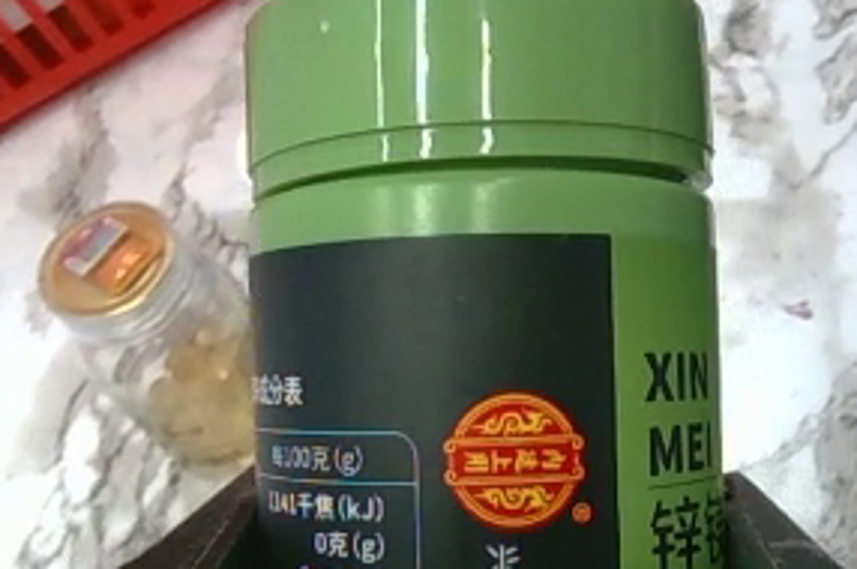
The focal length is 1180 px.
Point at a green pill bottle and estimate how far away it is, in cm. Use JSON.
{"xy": [483, 259], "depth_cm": 10.2}
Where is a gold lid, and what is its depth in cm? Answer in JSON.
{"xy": [106, 259], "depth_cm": 31.4}
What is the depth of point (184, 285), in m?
0.318
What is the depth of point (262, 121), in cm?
11.2
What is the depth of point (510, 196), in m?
0.102
